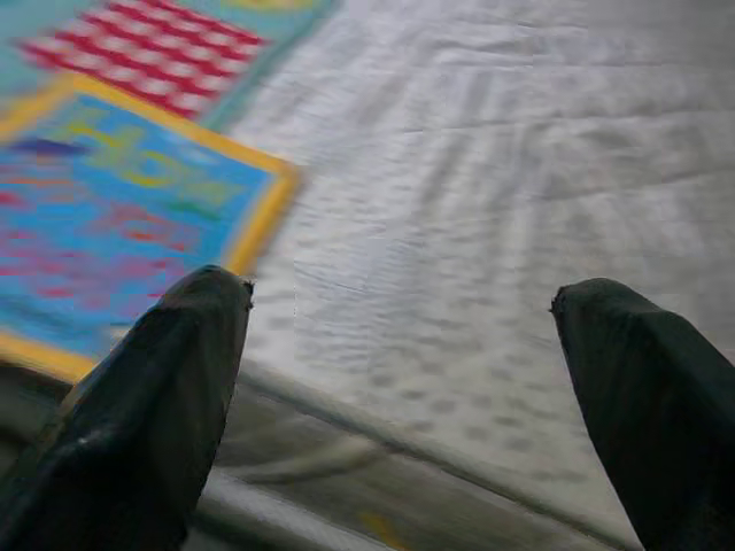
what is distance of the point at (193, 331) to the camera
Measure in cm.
6.8
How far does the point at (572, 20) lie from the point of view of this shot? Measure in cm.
63.8
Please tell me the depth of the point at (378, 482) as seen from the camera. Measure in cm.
22.1
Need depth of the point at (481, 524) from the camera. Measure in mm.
217
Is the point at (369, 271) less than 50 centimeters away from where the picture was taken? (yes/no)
yes
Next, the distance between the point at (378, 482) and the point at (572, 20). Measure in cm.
66.8
